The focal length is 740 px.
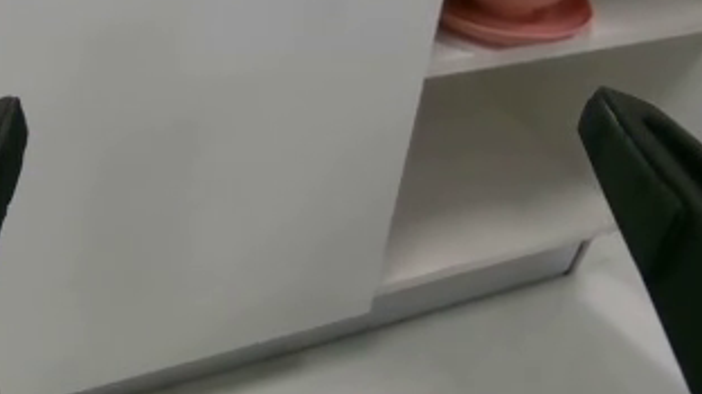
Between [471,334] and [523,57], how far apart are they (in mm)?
401

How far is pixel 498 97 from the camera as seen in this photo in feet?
3.68

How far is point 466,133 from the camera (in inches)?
41.67

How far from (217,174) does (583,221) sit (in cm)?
55.5

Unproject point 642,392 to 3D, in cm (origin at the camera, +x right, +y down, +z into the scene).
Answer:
(35.0, 23.8, 96.0)

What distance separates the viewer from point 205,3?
498mm

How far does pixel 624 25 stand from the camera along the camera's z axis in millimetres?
772

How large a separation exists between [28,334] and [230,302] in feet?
0.63

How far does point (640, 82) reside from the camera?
0.92 metres

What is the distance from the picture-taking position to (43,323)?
0.62 meters

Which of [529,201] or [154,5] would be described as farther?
[529,201]

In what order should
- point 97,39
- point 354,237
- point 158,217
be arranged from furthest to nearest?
point 354,237 > point 158,217 > point 97,39

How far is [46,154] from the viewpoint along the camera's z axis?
0.51 meters

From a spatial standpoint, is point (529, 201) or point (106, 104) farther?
point (529, 201)

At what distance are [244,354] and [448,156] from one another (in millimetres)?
383

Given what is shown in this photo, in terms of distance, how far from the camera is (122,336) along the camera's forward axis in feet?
2.22

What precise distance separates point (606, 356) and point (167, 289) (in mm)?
597

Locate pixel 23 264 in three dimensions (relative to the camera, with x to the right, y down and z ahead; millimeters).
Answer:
(-263, 55, 566)

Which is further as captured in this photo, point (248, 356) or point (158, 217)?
point (248, 356)

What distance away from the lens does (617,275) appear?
1.09 meters

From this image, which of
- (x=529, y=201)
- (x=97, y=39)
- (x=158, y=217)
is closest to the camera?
(x=97, y=39)

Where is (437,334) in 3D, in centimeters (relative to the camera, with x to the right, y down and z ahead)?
(10.5, 17.3, 96.3)

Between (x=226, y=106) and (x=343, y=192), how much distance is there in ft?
0.55
